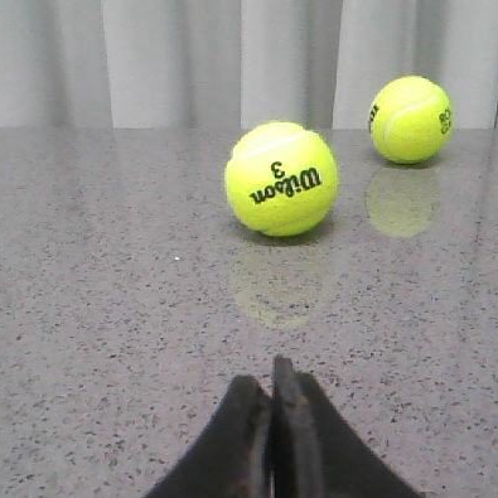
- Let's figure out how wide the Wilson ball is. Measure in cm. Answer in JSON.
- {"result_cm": 6.8}
